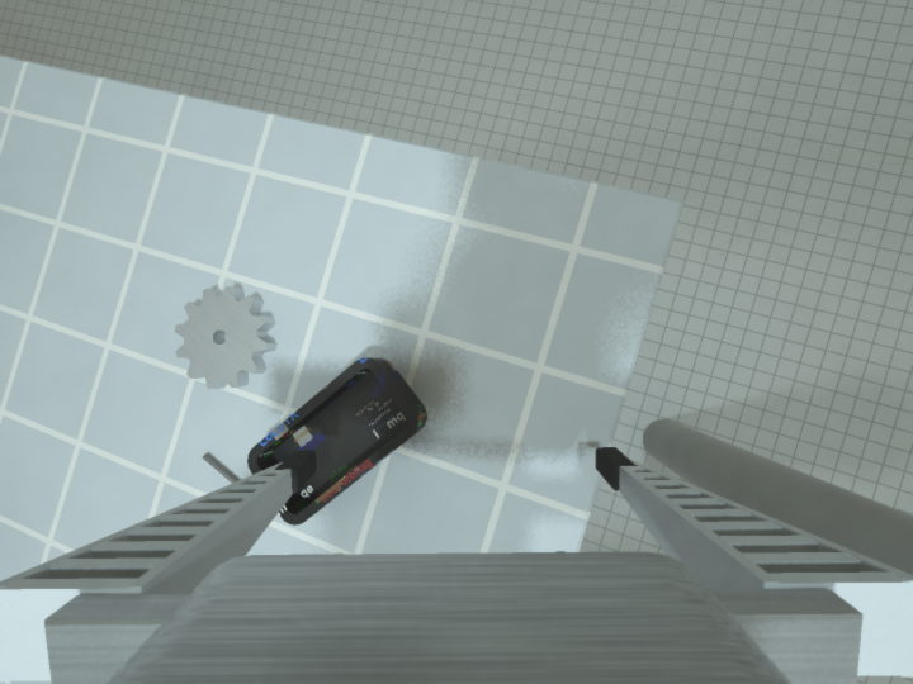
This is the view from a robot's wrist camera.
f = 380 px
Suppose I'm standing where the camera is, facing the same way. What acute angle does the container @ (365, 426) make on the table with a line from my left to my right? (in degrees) 39°
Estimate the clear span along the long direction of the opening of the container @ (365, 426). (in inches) 2.5 in
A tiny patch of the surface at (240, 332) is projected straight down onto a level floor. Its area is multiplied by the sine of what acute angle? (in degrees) 90°
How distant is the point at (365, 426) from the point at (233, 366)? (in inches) 2.6 in
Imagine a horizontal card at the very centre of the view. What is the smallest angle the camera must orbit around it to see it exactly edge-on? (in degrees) 81°
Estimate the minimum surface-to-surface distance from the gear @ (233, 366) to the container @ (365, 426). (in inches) 1.1 in
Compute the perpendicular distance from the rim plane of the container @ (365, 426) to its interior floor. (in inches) 0.4 in
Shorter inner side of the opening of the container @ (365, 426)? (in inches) 1.1 in
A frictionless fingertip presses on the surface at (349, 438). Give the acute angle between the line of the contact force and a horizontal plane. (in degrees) 90°
